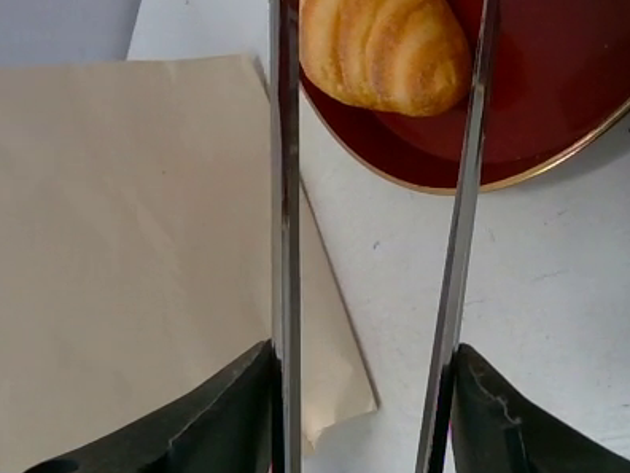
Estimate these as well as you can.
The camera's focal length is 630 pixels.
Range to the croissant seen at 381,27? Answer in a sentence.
I'd estimate 0.261 m.

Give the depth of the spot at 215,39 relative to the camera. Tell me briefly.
About 0.516 m.

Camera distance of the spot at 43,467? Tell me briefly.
Somewhere near 0.079 m.

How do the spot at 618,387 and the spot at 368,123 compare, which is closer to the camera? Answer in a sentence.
Pretty sure it's the spot at 618,387.

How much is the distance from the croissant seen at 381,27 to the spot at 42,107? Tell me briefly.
Roughly 0.210 m.

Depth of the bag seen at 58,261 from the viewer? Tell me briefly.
Looks like 0.347 m.

